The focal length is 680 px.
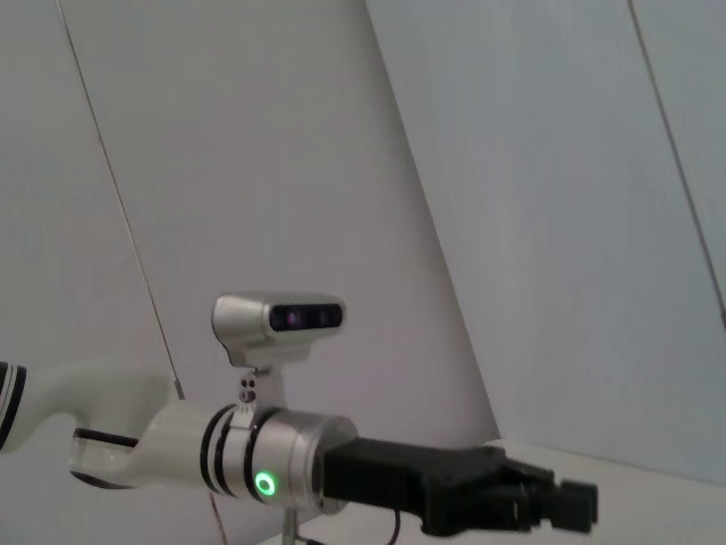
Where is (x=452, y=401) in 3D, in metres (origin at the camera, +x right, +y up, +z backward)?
(0.104, -0.163, -0.881)

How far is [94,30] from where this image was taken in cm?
76.2

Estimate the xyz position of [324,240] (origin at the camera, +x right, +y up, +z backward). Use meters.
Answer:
(-0.055, 0.042, -0.830)

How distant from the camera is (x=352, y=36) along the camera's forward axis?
2.846 ft

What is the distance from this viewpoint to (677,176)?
1.752 feet

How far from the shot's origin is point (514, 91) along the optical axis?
2.177 feet

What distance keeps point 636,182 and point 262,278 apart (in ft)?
1.385

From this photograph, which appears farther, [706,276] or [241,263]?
[241,263]

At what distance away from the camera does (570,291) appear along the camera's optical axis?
67.8 centimetres

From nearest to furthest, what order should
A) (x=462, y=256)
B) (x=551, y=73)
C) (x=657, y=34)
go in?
(x=657, y=34) → (x=551, y=73) → (x=462, y=256)

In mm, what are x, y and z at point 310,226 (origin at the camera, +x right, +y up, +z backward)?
(-72, 58, -824)

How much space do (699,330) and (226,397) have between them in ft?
1.613

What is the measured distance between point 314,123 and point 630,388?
467 millimetres

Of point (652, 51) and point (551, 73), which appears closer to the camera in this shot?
point (652, 51)

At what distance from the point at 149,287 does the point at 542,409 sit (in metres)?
0.456

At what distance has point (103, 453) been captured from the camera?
44.5 centimetres

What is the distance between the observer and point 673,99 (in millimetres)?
519

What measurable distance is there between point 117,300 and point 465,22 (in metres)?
0.465

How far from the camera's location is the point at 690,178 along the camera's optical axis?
526 mm

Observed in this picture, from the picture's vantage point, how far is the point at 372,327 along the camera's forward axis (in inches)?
33.34

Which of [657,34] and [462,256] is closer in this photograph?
[657,34]

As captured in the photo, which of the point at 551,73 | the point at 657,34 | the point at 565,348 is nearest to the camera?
the point at 657,34

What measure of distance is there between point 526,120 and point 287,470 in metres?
0.424
